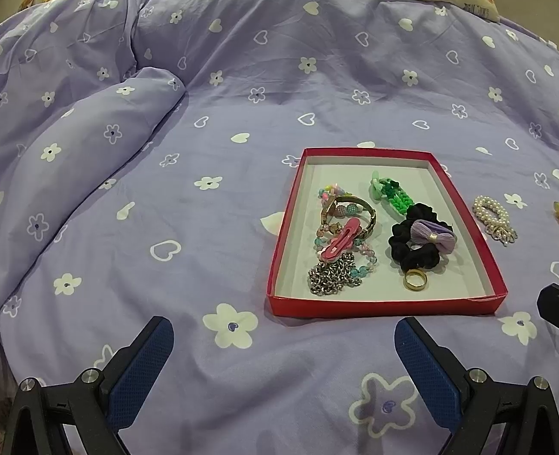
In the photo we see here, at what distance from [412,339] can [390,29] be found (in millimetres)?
669

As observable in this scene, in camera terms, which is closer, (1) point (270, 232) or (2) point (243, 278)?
(2) point (243, 278)

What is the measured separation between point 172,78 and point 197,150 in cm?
30.5

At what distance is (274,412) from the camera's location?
135 mm

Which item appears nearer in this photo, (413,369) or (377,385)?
(413,369)

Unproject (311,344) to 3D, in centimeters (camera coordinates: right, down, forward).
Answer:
(2.1, 7.6, 16.1)

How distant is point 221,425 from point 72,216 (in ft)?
1.402

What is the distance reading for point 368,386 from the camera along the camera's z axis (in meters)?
0.125

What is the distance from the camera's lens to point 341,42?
0.484 meters

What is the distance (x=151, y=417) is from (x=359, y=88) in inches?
25.64

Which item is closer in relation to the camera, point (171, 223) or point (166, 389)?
point (166, 389)

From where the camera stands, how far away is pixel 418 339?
0.083 m

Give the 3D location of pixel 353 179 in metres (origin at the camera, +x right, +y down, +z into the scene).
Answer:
(0.108, -0.071, 0.373)

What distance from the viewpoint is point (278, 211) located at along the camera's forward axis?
32.8 cm

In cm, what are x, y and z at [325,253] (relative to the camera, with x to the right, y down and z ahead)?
(4.3, 2.4, 24.3)

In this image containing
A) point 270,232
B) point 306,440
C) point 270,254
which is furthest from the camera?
point 270,232

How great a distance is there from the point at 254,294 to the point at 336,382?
0.119 m

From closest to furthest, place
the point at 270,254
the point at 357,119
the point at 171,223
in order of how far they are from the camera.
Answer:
the point at 270,254 → the point at 171,223 → the point at 357,119

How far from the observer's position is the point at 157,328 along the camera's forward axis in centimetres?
9.2

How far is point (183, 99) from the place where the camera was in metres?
0.635

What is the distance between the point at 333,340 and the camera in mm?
158

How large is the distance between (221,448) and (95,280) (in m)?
0.238

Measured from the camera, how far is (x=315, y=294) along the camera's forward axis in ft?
0.754
